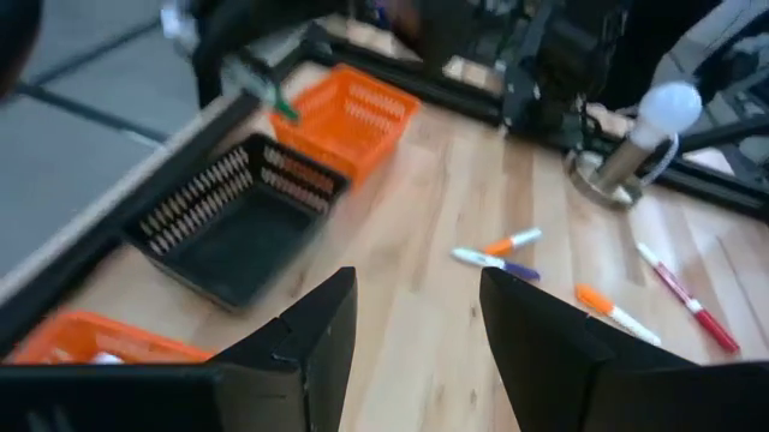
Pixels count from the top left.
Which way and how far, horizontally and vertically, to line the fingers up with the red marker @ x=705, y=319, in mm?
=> right by 319, down by 178
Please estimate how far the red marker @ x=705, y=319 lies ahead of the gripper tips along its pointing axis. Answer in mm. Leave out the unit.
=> 244
